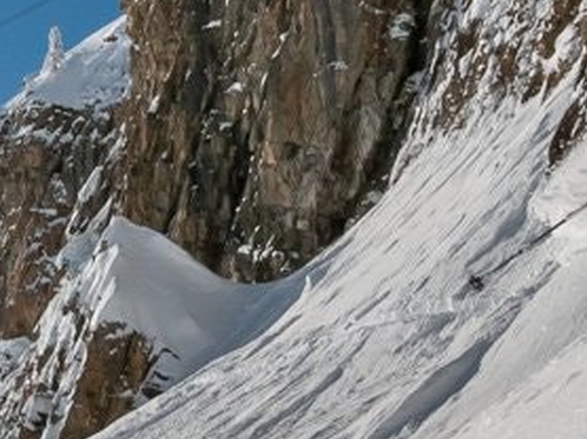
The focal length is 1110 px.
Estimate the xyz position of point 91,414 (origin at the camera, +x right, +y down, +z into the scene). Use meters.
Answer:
(-5.27, 5.11, 29.19)

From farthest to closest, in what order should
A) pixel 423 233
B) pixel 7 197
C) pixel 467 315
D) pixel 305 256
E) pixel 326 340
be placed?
pixel 7 197 > pixel 305 256 > pixel 423 233 > pixel 326 340 > pixel 467 315

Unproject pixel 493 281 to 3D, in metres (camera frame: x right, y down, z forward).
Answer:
(2.71, 0.84, 15.07)

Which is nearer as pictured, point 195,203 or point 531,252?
point 531,252

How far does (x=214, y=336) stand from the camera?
29219 millimetres

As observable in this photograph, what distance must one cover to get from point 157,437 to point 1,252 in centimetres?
6371

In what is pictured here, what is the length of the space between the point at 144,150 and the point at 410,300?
3483 cm

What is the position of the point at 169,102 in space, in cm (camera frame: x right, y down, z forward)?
(-560, -532, 5046)

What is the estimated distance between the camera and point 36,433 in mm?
32369

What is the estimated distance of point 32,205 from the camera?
250 feet

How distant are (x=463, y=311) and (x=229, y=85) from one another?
109 ft

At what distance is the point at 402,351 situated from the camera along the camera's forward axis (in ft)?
47.1

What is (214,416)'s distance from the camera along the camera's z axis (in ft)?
53.8

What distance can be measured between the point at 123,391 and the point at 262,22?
19611 mm

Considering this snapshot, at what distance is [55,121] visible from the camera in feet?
258

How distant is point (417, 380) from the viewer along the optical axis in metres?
11.9

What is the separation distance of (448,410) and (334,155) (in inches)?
1099

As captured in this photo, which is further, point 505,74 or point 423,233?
point 505,74

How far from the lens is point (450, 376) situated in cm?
1148

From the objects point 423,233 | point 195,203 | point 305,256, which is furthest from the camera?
point 195,203

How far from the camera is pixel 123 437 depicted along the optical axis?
58.6ft

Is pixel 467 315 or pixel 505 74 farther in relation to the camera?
pixel 505 74

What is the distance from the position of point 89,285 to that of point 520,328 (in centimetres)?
2288
